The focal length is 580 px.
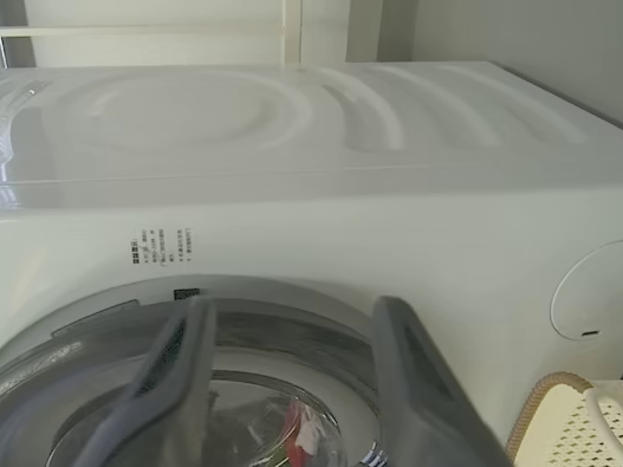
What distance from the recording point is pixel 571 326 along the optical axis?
526 millimetres

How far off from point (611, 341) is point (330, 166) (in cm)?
31.8

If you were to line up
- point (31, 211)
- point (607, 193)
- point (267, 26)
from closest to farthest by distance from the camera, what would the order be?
point (31, 211), point (607, 193), point (267, 26)

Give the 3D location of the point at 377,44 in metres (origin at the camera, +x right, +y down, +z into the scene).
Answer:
(0.119, -0.340, 1.047)

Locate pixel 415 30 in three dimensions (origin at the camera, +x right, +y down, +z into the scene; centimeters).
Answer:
(19.0, -37.1, 106.5)

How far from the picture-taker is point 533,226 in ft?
1.49

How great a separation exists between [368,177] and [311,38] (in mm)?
791

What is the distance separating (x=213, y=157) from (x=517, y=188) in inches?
8.93

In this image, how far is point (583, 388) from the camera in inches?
18.74

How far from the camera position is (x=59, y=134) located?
464 millimetres

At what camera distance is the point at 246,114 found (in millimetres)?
508

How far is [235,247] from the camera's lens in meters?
0.41

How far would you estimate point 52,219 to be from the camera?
376 millimetres

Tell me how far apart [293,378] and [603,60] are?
451 mm

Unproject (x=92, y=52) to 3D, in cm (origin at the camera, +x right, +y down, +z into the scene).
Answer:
(-41.6, -34.3, 106.9)

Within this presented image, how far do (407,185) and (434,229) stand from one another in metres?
0.04

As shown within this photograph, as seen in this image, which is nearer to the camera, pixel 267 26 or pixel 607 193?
pixel 607 193

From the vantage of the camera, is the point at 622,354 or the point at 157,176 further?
the point at 622,354

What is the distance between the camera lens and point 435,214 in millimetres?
429

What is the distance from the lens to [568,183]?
440 millimetres

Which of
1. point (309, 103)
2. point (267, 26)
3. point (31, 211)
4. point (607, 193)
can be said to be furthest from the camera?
point (267, 26)

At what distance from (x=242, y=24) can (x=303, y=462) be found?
2.602 feet

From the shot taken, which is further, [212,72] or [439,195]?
[212,72]
